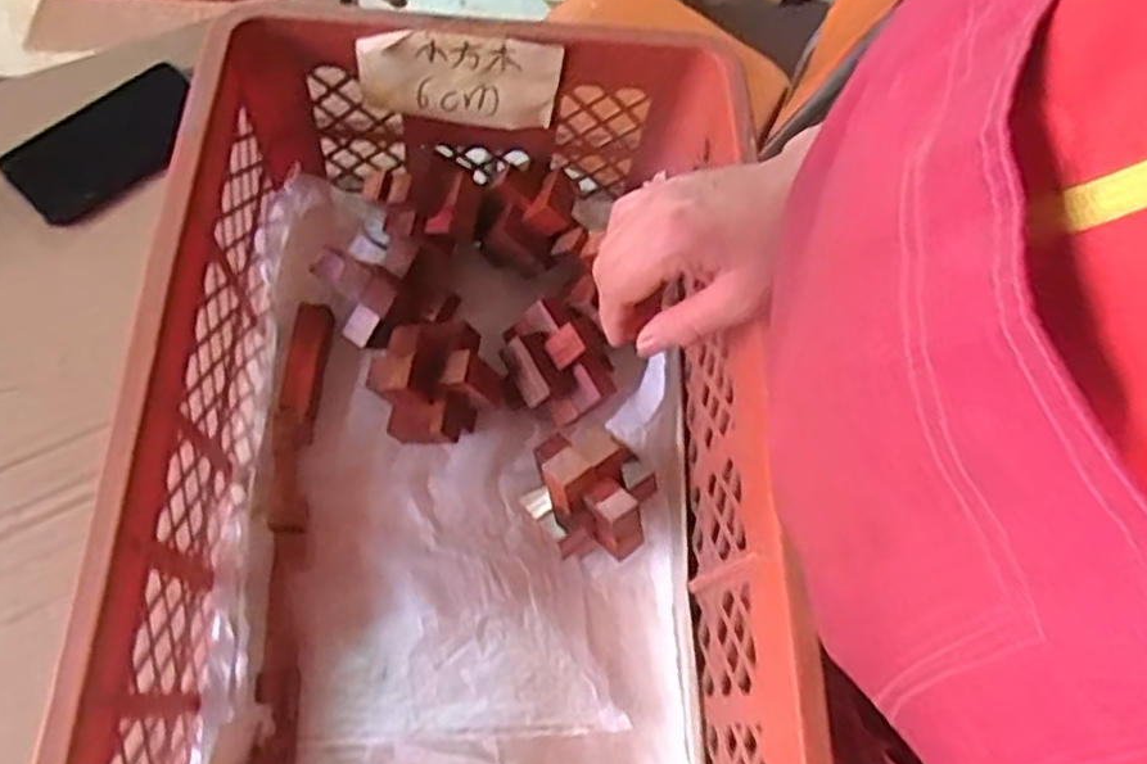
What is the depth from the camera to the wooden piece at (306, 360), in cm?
56.7
